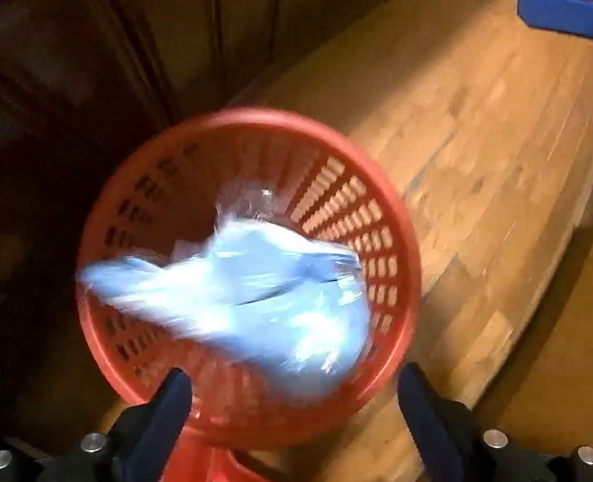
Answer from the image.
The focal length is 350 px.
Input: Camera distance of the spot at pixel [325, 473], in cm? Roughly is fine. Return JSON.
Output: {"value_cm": 46}
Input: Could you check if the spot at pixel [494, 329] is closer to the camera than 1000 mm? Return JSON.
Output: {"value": true}
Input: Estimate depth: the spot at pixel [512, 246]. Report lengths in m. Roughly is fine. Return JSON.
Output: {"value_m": 0.53}
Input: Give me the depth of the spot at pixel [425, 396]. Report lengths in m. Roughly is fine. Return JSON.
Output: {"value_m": 0.09}
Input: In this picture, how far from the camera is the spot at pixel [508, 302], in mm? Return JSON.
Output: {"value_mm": 522}
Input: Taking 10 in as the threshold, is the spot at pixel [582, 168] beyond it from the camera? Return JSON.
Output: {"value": true}
